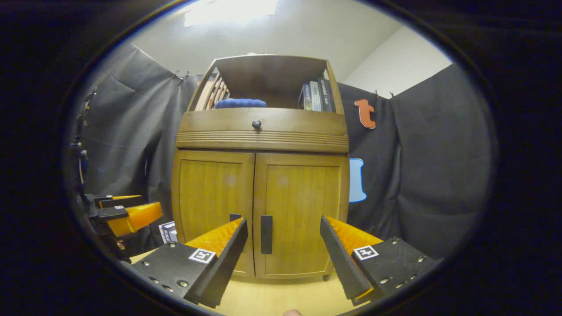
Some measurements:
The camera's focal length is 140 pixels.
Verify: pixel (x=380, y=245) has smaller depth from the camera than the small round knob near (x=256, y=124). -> Yes.
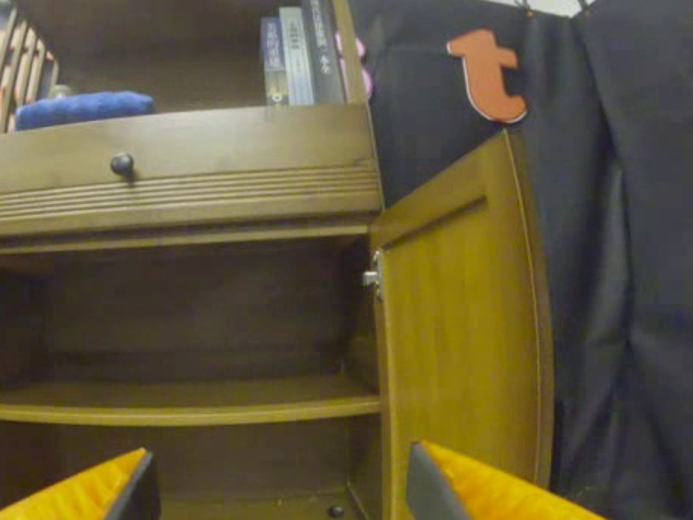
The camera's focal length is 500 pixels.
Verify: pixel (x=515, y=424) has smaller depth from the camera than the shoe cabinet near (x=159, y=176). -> Yes.
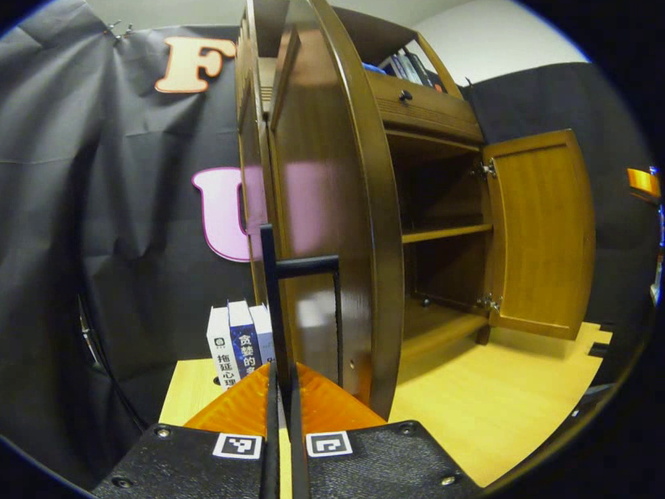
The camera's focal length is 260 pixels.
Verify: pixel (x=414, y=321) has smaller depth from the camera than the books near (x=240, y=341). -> No.
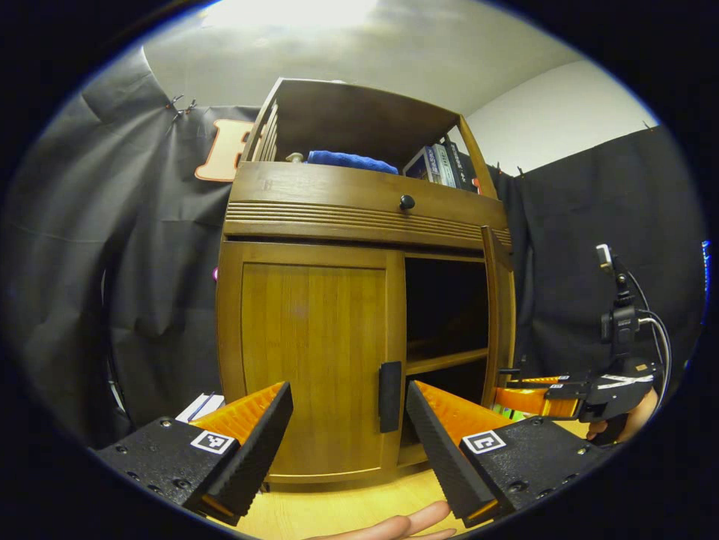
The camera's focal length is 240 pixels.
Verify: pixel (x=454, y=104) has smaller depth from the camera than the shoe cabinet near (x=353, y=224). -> No.
